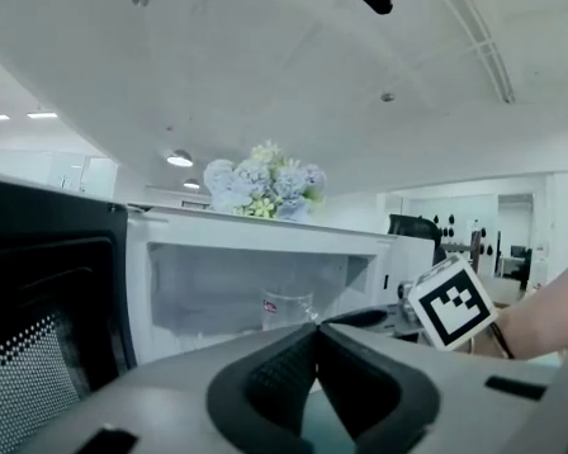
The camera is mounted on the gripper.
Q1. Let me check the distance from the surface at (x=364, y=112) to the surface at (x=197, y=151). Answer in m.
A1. ~4.52 metres.

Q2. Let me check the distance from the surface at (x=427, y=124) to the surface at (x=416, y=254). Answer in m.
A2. ~4.28 metres.

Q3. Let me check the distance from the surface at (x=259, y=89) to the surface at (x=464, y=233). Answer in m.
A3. ~5.68 metres.

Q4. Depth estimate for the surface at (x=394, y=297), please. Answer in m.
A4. ~0.27 metres.

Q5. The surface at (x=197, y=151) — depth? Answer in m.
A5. ~5.20 metres.

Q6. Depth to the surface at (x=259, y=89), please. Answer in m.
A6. ~3.03 metres.

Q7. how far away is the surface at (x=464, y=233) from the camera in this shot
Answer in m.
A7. ~3.50 metres.

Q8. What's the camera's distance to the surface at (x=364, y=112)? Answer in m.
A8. ~3.28 metres.

